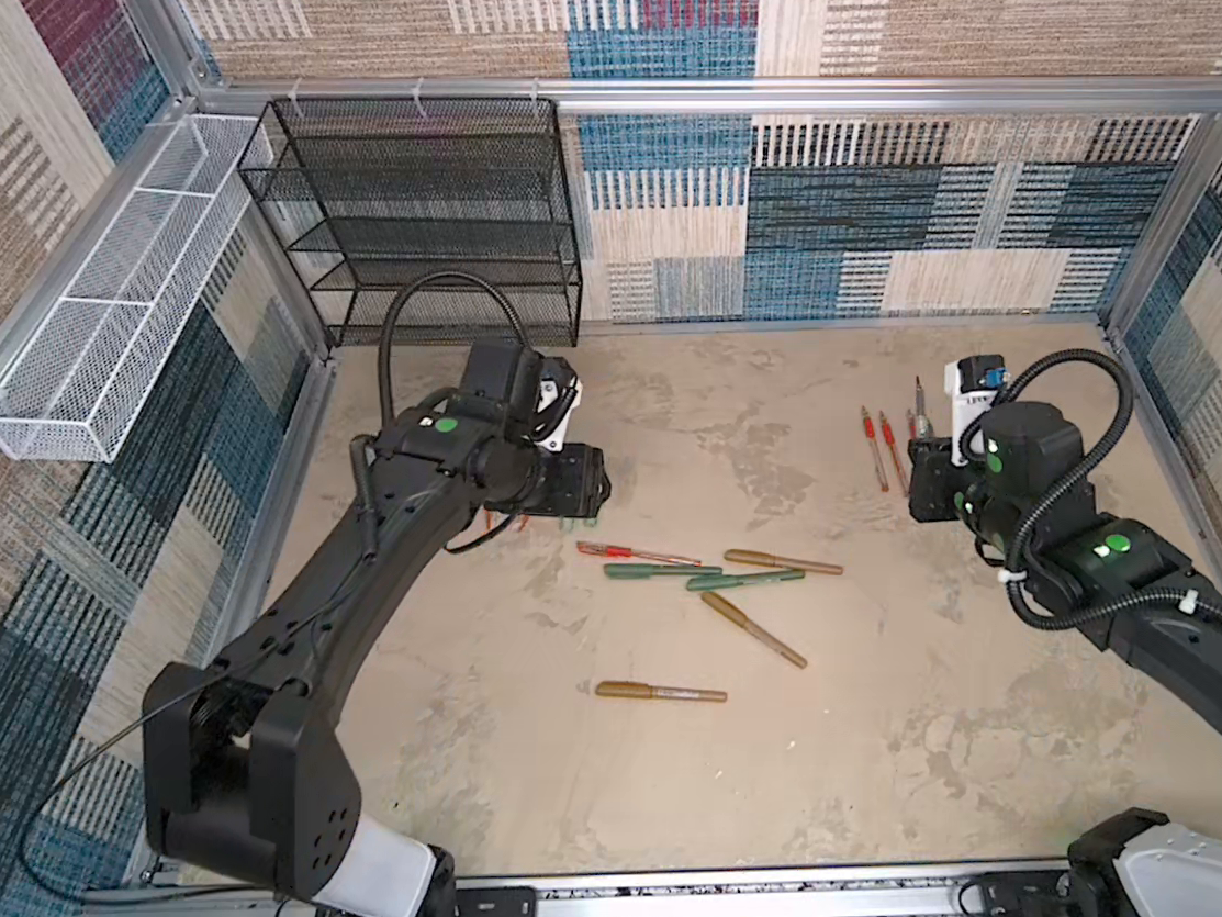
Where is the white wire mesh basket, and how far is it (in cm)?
(65, 393), 71.0 cm
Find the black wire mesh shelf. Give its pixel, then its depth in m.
(405, 220), 1.117 m
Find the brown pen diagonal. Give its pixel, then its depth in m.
(744, 622), 0.928 m
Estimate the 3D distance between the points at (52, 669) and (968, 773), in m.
0.865
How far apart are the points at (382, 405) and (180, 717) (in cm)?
30.0
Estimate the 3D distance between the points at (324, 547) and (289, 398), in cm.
77.0
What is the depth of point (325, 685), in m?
0.458
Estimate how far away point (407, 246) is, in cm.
116.2
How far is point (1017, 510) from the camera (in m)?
0.633
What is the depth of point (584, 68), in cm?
95.5
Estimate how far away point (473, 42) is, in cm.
92.4
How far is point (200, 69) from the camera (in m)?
0.926
